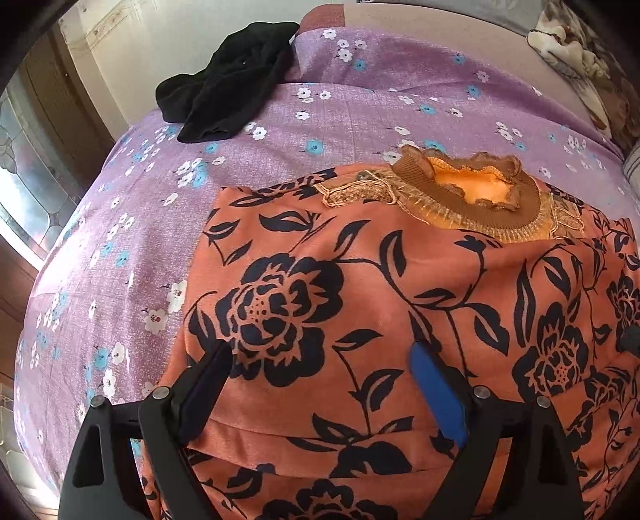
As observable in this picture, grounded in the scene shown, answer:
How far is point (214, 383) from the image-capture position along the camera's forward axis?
88mm

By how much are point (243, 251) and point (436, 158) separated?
0.181 metres

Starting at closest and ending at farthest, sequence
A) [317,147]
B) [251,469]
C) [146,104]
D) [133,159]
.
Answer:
[251,469], [317,147], [133,159], [146,104]

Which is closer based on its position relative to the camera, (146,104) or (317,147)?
(317,147)

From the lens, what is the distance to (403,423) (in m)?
0.092

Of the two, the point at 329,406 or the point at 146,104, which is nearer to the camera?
the point at 329,406

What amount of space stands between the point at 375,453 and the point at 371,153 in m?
0.245

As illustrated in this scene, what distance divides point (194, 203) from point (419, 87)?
15.56 inches

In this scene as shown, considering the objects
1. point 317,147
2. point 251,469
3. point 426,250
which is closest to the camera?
point 251,469

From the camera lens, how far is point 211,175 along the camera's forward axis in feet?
0.785

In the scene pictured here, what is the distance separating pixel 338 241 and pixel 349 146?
0.161 metres

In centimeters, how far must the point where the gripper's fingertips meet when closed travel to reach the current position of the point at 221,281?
6.7

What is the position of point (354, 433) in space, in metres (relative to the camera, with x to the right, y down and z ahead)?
(0.015, 0.069, 0.091)

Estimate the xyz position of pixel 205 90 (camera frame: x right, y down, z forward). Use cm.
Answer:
(-18.1, -29.3, 27.6)

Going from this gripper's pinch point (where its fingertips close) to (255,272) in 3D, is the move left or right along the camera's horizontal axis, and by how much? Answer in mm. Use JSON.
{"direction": "left", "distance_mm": 36}

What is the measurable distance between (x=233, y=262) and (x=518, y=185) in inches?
10.33

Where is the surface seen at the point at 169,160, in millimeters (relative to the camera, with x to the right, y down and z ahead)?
(-227, -175, 294)

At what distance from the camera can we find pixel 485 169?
0.586 feet

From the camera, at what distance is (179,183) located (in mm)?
252

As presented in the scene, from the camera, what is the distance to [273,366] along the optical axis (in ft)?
0.371

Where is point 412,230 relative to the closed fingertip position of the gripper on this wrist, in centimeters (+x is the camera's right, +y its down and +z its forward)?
(5.4, -6.1, 0.2)

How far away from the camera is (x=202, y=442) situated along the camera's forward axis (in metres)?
0.091

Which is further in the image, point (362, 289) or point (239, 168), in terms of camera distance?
point (239, 168)

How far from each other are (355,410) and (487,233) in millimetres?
153

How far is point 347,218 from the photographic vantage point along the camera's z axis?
13.8 cm

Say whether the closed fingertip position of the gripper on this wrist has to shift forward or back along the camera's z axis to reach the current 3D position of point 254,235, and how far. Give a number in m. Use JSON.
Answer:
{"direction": "forward", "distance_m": 0.031}

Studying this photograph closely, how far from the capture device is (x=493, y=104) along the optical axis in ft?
0.852
